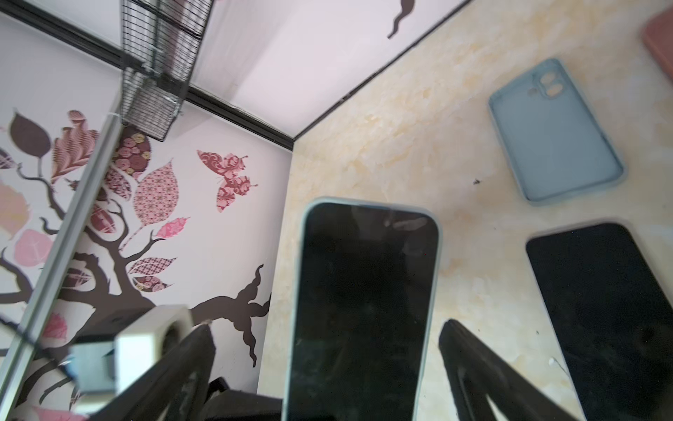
What is the real-world size of the blue case at (562,155) at its longest?
[A] 15.0 centimeters [B] 34.8 centimeters [C] 22.8 centimeters [D] 53.0 centimeters
A
